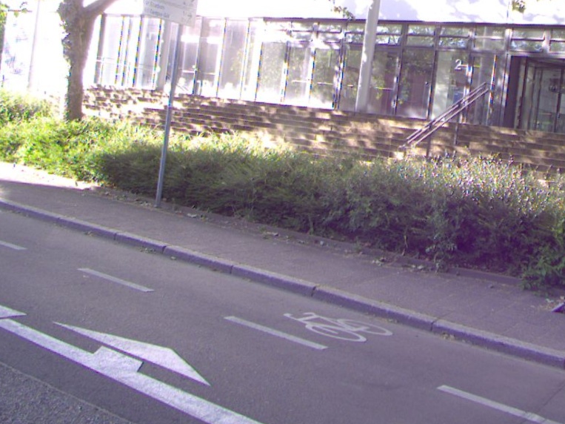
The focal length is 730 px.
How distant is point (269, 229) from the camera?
10.5 m

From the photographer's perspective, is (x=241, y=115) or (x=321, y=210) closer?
(x=321, y=210)

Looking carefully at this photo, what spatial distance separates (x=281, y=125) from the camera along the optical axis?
2041 cm

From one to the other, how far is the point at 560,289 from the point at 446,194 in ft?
5.61

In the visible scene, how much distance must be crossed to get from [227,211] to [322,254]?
7.74 feet

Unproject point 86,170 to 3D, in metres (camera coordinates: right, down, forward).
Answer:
(-3.34, -0.71, 13.13)

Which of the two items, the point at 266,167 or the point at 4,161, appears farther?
the point at 4,161

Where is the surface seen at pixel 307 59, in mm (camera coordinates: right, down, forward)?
(1122, -6298, 31146)

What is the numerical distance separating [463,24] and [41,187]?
14.8 m

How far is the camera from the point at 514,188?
29.4 ft

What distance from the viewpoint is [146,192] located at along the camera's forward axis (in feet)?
40.2

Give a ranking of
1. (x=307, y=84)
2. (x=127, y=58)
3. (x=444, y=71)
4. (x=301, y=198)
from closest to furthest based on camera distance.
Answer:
(x=301, y=198), (x=444, y=71), (x=307, y=84), (x=127, y=58)

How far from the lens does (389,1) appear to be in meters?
24.0

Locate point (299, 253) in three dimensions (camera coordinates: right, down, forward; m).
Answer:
(0.24, 0.49, 9.29)

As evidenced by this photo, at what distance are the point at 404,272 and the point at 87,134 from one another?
303 inches

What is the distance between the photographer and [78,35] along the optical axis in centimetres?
1423

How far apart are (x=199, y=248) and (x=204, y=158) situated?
3404mm

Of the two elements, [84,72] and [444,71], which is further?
[444,71]

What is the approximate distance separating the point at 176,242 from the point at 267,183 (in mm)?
2146

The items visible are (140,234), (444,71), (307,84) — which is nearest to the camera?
(140,234)

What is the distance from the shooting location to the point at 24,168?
46.7 ft

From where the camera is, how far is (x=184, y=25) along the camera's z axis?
37.4ft

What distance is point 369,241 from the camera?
9.55m
